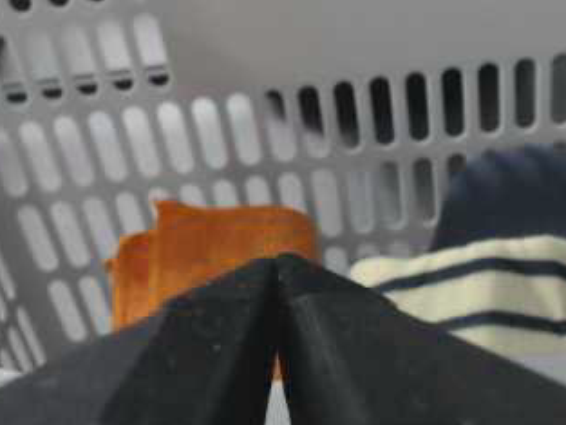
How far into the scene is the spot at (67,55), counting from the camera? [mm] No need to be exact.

approximately 431 millimeters

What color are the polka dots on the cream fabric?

It has dark stripes, not polka dots.

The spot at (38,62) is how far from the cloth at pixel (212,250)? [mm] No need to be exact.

approximately 97 millimeters

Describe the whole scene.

A gray plastic basket or crate with rows of slots holds several pieces of fabric. An orange folded piece is on the left, and a cream piece with dark markings and a dark blue piece are on the right. Dark gripper fingers reach in from the bottom of the view.

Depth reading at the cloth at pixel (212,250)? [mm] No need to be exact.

approximately 406 millimeters

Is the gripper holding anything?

The gripper's dark fingers look closed together, and nothing can clearly be seen held between them.

